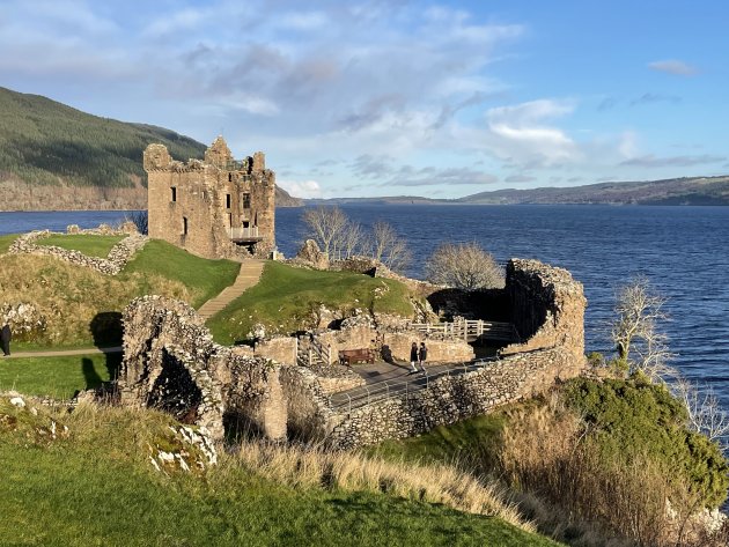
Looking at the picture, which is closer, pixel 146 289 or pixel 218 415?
pixel 218 415

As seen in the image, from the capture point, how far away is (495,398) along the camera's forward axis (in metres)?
27.5

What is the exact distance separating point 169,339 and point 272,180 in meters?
41.3

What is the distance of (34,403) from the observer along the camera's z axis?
550 inches

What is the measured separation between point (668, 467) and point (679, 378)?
27173 millimetres

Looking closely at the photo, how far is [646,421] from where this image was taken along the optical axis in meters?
25.8

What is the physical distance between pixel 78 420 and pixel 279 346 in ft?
51.0

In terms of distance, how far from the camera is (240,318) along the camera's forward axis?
36.2 metres

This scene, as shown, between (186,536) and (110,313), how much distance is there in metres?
26.3

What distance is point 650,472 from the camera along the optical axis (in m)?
21.2

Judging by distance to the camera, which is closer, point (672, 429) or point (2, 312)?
point (672, 429)

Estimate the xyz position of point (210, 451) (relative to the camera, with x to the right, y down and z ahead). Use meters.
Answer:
(-3.52, 4.06, 14.21)

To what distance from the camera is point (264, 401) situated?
71.7 ft

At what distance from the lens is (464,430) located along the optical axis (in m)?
25.7

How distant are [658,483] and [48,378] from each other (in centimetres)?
2395

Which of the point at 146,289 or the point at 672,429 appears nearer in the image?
the point at 672,429

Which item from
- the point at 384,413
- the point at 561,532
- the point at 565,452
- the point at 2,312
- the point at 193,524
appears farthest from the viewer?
the point at 2,312

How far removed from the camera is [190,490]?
12492 millimetres

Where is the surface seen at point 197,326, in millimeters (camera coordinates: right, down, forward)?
(-6647, 2116, 24797)

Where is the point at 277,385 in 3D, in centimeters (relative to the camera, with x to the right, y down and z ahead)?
(-310, 398, 2211)

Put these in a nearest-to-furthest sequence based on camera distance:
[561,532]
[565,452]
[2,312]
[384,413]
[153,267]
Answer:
[561,532]
[565,452]
[384,413]
[2,312]
[153,267]

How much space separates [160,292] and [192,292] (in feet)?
9.70

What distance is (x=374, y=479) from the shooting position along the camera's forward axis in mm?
15281
